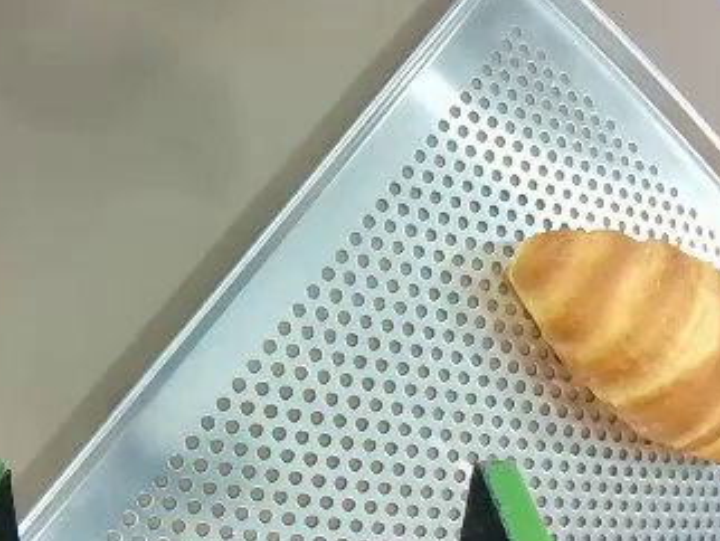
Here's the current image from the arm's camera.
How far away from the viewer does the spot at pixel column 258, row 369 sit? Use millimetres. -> 265
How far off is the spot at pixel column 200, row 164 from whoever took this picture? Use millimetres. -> 267
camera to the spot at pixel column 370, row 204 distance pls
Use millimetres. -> 284
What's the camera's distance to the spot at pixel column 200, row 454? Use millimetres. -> 257
